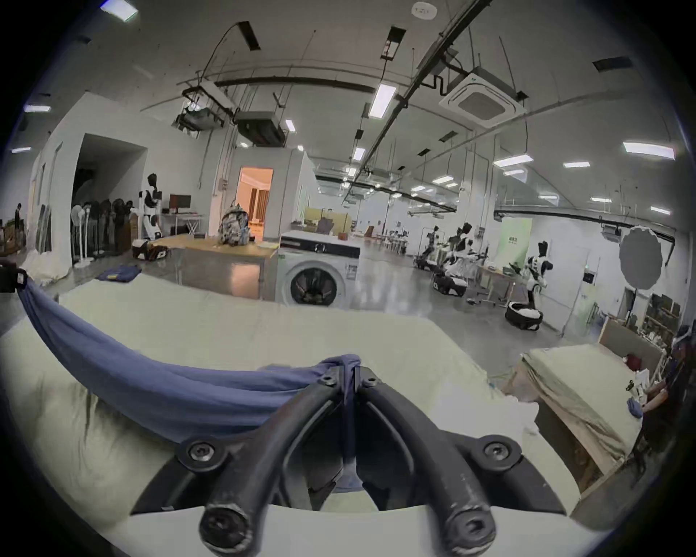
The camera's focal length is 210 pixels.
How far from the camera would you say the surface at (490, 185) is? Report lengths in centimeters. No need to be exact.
527

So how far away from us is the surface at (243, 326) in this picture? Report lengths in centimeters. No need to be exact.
69

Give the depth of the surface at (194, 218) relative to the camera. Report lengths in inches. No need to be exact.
167

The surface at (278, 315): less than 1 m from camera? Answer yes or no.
Yes

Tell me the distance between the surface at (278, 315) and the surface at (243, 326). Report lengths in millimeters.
168

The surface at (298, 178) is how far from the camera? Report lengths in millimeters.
5743

